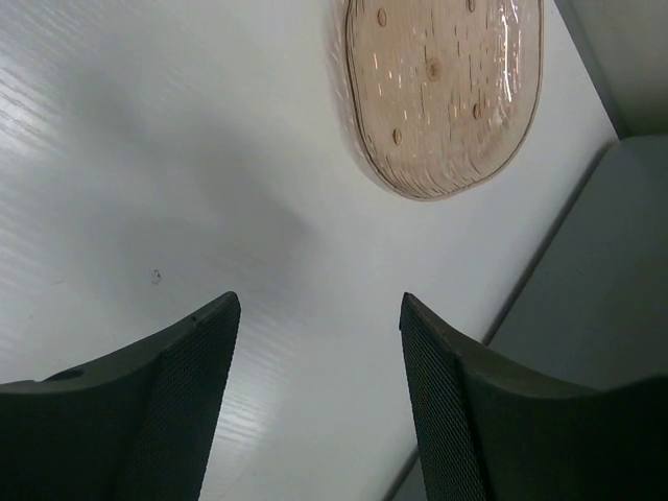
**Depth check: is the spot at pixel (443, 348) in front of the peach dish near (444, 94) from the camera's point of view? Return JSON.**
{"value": true}

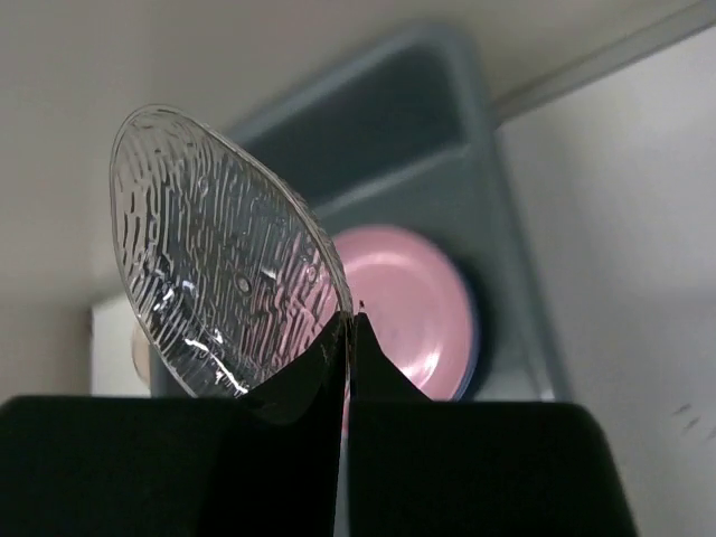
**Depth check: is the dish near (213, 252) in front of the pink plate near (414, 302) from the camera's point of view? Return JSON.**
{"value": true}

